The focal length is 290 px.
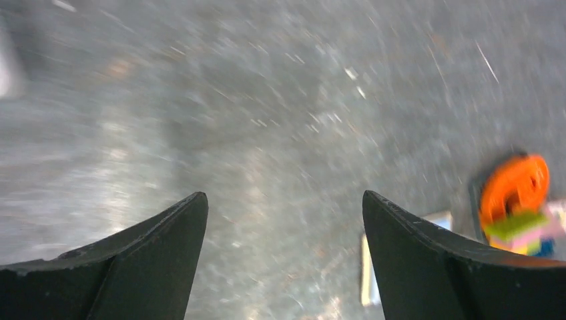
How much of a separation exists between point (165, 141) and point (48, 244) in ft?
0.426

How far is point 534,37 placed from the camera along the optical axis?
0.434 metres

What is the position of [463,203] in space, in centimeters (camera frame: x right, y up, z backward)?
(26.9, -6.4, -43.7)

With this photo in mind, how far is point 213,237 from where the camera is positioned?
29.7 cm

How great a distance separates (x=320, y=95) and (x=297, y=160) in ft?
0.250

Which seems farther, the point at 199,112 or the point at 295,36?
the point at 295,36

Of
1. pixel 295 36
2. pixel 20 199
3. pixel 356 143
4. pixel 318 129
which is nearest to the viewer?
pixel 20 199

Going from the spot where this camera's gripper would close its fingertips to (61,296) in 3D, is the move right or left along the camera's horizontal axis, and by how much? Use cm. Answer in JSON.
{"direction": "left", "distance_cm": 4.0}

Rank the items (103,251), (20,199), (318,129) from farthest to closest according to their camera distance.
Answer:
(318,129)
(20,199)
(103,251)

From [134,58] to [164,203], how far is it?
5.21 inches

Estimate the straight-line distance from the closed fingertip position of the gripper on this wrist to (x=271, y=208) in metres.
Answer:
0.171

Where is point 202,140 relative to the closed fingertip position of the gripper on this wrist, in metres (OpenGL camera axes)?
(-0.080, 0.038, -0.128)

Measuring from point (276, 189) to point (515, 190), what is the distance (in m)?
0.380

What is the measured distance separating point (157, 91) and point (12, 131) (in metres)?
0.110

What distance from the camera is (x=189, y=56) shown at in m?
0.260

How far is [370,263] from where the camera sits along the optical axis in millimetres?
383

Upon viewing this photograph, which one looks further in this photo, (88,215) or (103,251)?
(88,215)

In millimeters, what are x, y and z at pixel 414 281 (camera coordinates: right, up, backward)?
(39, -37, -88)

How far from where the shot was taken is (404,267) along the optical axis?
0.095m

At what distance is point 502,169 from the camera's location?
435 millimetres

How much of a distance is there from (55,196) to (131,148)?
2.80 inches

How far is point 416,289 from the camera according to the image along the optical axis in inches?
3.40

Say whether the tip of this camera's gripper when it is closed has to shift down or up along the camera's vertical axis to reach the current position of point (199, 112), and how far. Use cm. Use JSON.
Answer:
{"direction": "up", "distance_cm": 6.4}

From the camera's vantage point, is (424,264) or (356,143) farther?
(356,143)

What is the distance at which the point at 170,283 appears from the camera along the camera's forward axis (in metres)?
0.100

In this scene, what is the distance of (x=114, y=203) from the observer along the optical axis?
25.7 cm

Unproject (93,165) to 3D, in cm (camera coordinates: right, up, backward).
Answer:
(-16.7, -0.4, -24.6)
